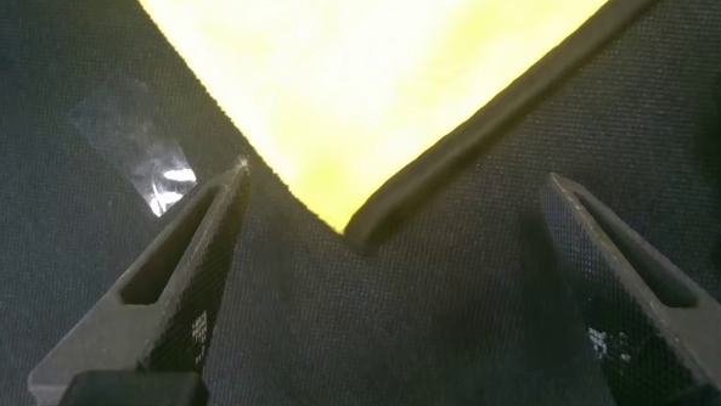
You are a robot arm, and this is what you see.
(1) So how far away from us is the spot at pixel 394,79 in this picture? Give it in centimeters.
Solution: 14.5 cm
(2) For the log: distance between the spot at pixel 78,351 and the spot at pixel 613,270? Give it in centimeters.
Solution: 10.6 cm
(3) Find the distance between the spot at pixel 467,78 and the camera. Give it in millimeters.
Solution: 143 mm
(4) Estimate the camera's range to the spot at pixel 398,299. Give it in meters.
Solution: 0.155 m
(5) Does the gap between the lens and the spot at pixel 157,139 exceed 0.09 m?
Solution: yep
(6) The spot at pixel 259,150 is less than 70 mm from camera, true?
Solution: nope
